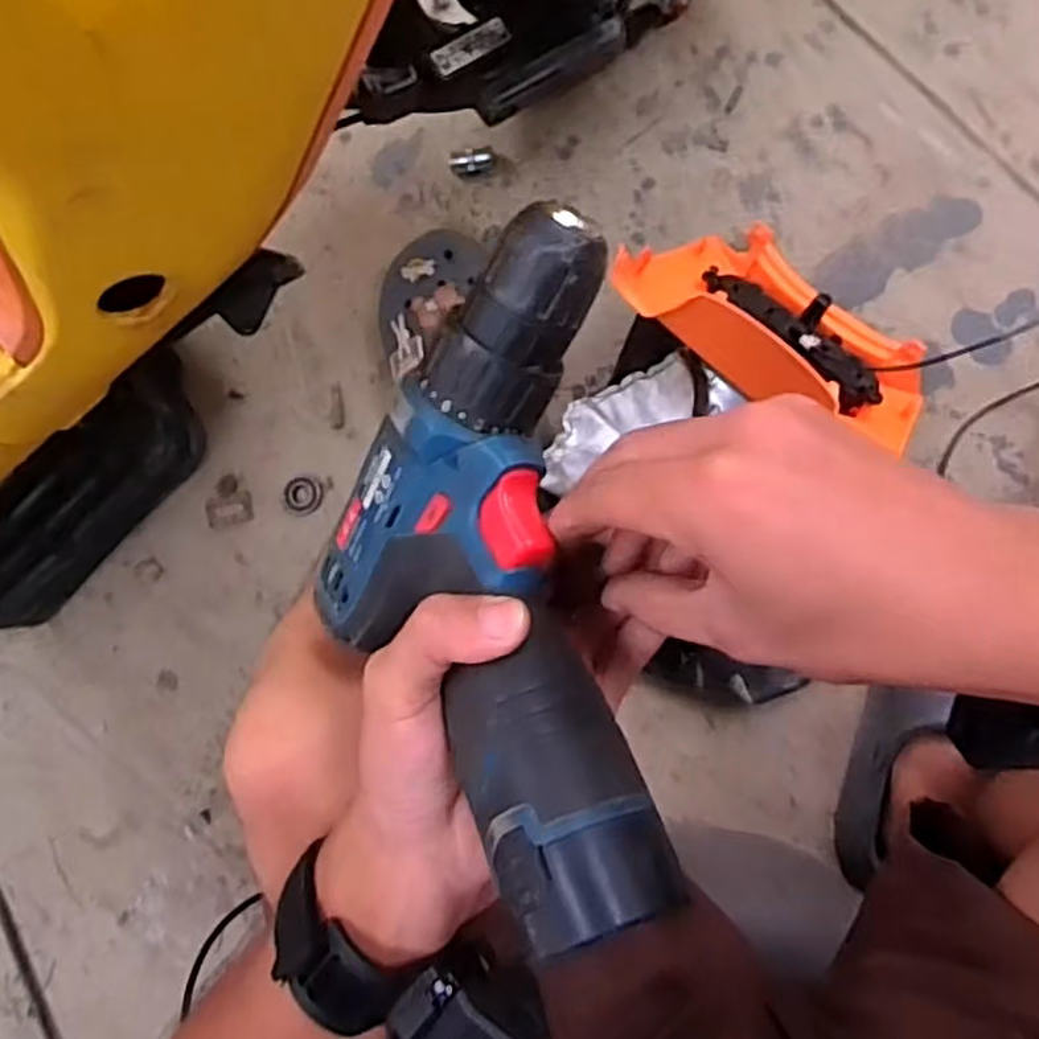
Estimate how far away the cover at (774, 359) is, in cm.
67.1
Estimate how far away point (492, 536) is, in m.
0.246
